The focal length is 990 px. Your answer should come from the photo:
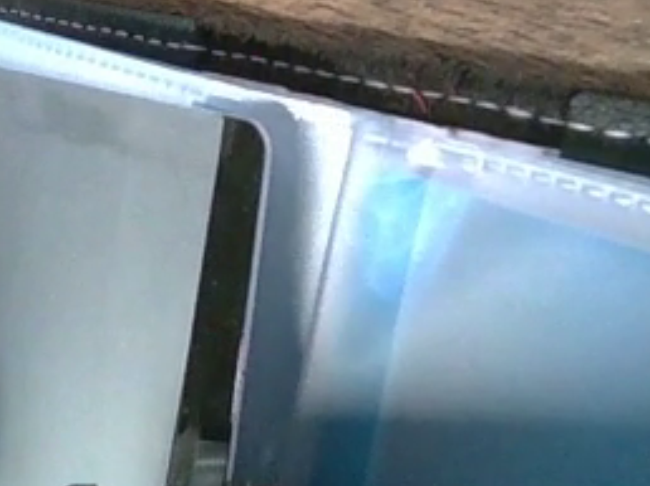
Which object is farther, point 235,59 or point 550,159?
point 235,59

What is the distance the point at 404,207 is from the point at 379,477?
2.3 centimetres

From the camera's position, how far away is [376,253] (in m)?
0.08

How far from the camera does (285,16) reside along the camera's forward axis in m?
0.10

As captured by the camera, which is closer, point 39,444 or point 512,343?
point 512,343

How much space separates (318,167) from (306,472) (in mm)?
27

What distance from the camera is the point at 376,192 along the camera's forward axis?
83mm

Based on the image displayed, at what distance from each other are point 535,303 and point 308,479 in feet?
0.09

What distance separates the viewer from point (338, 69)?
0.10m

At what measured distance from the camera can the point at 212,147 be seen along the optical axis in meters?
0.09

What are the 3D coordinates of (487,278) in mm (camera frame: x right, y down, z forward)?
(12, 3, 77)

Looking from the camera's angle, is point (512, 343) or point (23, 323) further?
point (23, 323)

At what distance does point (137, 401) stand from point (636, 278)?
2.06 inches

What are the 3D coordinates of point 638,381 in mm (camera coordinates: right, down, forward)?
(21, 9, 71)

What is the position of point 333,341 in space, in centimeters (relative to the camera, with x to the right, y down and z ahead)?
(0.0, 0.8, 8.7)

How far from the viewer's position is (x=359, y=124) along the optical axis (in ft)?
0.28

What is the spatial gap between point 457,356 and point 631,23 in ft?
0.10

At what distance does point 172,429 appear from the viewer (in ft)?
0.32

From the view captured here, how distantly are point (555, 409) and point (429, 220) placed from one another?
0.02 m

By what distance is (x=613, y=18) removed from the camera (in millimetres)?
82

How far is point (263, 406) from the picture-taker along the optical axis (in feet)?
0.30
